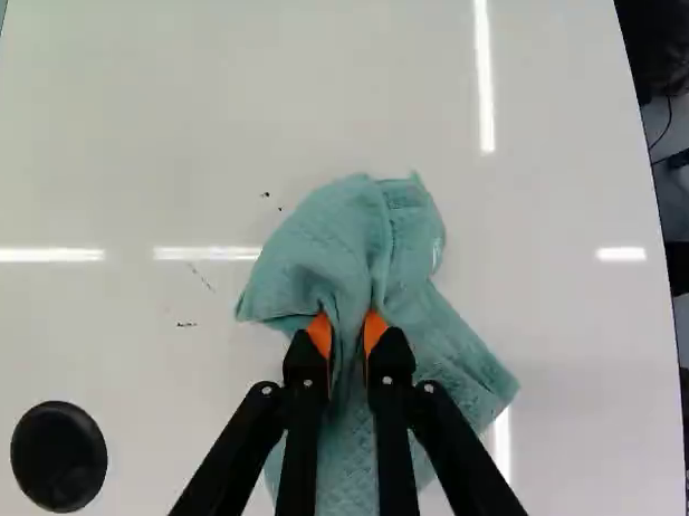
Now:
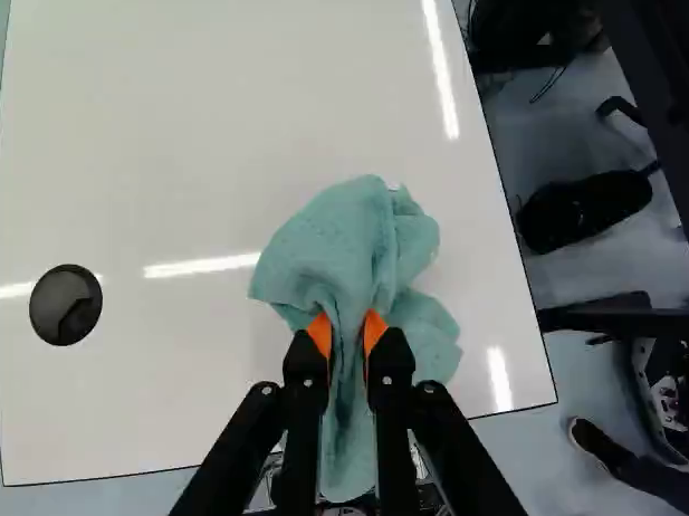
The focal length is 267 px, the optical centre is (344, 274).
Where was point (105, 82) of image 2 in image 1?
[130, 133]
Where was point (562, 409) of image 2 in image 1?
hidden
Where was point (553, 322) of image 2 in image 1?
hidden
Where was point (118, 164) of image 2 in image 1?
[141, 265]
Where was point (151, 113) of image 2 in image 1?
[193, 193]
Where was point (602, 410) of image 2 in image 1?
hidden
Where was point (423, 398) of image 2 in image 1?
on the gripper
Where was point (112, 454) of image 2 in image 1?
out of view
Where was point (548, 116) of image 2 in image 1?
hidden
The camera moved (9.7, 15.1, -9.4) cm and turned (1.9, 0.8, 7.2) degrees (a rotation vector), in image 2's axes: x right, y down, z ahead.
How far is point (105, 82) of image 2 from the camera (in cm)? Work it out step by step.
Same point in image 1: (130, 133)
Lens distortion: too large to triangulate
Depth ≈ 32.5 cm
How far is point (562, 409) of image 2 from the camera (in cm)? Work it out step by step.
Same point in image 1: hidden, so can't triangulate
Depth ≈ 101.4 cm
